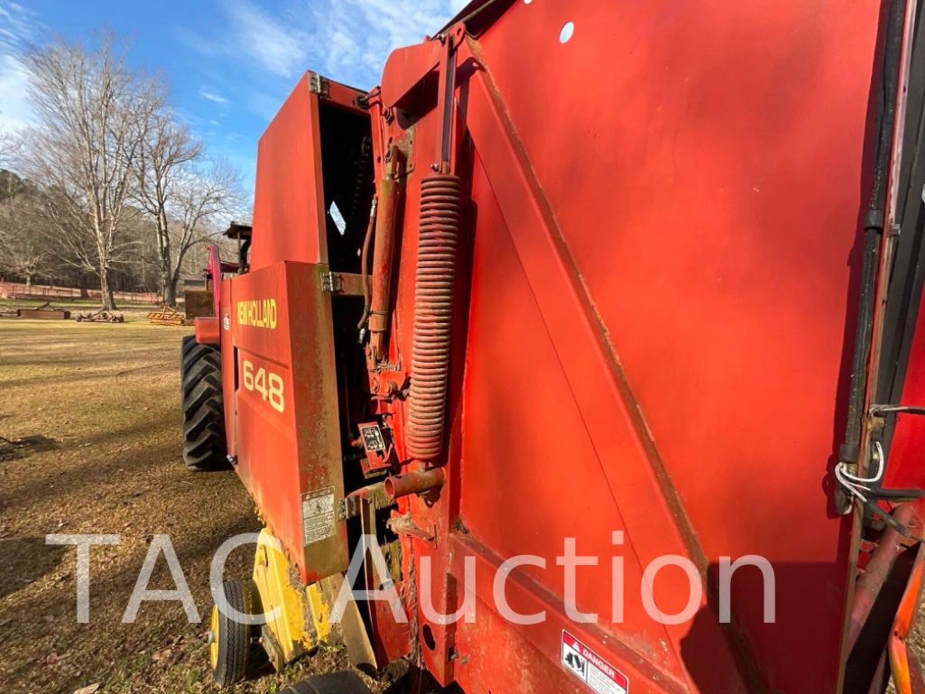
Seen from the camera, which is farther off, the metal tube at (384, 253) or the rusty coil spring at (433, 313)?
The metal tube
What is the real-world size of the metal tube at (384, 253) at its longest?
0.70 metres
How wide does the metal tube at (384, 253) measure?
0.07 metres
